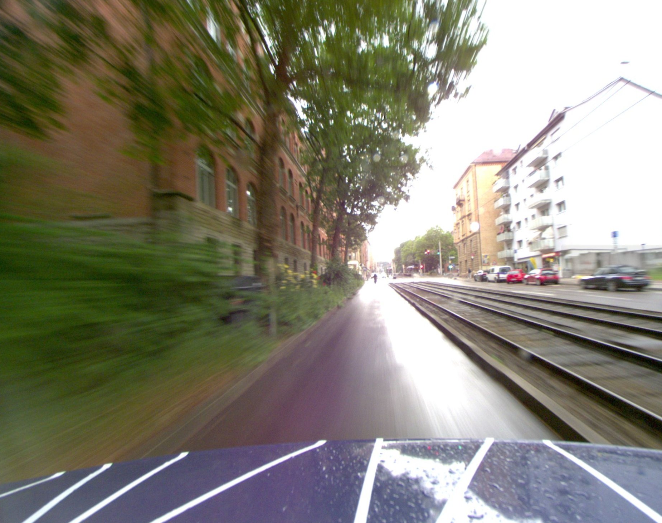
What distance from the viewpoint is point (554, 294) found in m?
13.4

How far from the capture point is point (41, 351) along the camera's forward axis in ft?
9.88

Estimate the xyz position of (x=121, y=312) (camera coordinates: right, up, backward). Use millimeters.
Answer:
(-2351, -599, -4155)

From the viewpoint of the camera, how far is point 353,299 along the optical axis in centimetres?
2047

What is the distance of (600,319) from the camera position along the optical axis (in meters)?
7.31

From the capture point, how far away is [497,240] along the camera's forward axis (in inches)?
2049

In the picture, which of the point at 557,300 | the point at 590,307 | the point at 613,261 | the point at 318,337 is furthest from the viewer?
the point at 613,261

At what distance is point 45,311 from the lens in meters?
3.18

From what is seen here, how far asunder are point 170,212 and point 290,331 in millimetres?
8141

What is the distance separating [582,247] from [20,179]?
128ft

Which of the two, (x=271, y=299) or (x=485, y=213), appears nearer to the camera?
(x=271, y=299)

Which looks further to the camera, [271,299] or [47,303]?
[271,299]

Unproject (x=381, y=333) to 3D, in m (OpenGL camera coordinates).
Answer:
(1.49, -2.02, -8.96)

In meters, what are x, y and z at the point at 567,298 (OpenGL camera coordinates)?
(10.04, -1.53, -12.33)

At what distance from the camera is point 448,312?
1082 cm

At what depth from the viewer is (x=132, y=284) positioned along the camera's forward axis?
13.6 feet

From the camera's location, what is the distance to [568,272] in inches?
1297

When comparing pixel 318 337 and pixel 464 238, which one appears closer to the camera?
pixel 318 337

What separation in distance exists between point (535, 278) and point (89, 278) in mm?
31292

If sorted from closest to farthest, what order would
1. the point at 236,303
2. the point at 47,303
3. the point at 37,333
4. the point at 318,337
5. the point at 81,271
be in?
the point at 37,333
the point at 47,303
the point at 81,271
the point at 236,303
the point at 318,337

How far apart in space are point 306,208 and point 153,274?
108 ft

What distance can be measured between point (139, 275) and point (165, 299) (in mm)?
480

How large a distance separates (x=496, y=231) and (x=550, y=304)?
4552cm
